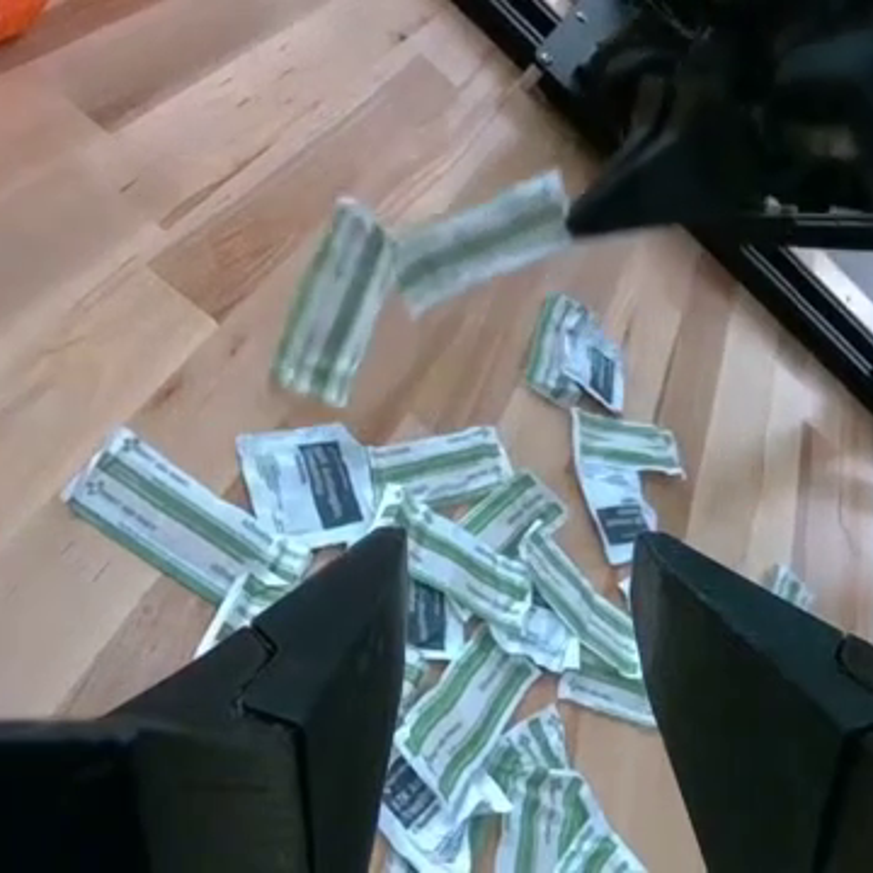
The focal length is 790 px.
Measured from the camera's view, what's the offset of the white-and-green bandage packet at 134,495 from the small white packet at 306,464 in left/right, up/down and forward/back? (Unit: millimetres) Roughly is fine. Count right and down and forward as positive. Format: JSON
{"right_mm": -54, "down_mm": 10, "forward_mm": -45}
If the robot picked up the small white packet at 306,464, would it need to carry it left or right to reach the white-and-green strip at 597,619? Format: JSON
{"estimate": "right"}
In the image, is the small white packet at 306,464 up or down from the white-and-green strip? Format: JSON
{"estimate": "up"}
